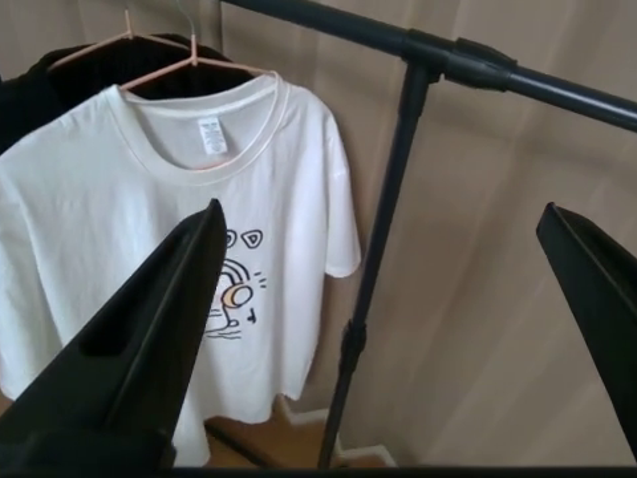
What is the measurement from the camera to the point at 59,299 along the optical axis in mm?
556

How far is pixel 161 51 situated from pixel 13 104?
175mm

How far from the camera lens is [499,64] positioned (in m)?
0.31

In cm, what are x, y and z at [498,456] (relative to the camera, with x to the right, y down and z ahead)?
(43.1, 52.1, 97.3)

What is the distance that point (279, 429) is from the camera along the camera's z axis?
4.010 ft

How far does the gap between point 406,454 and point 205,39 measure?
3.688ft

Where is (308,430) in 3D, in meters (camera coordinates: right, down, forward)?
(-0.028, 0.559, 1.231)

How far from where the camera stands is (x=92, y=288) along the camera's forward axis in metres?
0.58

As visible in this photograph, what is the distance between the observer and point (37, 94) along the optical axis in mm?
502

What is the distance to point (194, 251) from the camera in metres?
0.12

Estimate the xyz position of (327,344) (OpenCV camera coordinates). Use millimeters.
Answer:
(23, 262, 1051)

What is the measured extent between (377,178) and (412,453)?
839mm

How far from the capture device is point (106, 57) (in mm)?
528

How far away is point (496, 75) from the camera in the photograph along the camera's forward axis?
0.31 m

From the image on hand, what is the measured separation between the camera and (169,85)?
1.842 feet
